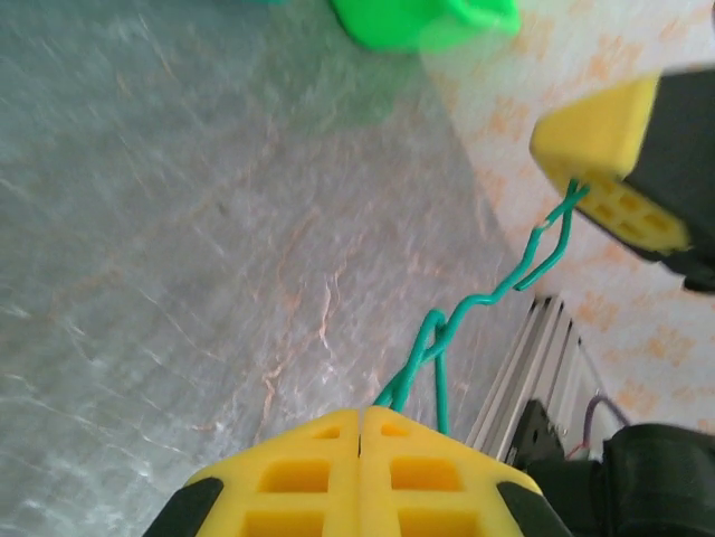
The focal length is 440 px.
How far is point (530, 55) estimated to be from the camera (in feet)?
1.693

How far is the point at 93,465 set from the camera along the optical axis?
6.21 inches

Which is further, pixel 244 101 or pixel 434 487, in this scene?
pixel 244 101

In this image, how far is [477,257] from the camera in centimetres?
44.7

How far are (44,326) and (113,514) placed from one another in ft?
0.239

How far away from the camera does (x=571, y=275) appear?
0.587 meters

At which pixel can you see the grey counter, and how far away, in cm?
[169, 224], 20.7 cm

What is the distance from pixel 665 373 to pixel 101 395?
0.654m

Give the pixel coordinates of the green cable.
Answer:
(474, 300)

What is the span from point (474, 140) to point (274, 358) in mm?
467

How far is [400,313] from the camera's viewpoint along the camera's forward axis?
321 millimetres

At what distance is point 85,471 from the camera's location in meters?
0.156

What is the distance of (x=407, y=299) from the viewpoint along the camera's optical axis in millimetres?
334

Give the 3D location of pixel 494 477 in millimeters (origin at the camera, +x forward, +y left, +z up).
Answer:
(65, -21, -31)

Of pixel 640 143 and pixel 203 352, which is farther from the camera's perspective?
pixel 203 352

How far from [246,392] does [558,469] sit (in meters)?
0.264

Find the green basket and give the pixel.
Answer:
(425, 22)

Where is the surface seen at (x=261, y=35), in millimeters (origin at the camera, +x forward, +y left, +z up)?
(298, 62, 160)

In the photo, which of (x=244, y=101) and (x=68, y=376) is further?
(x=244, y=101)

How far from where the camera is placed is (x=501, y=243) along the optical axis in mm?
506
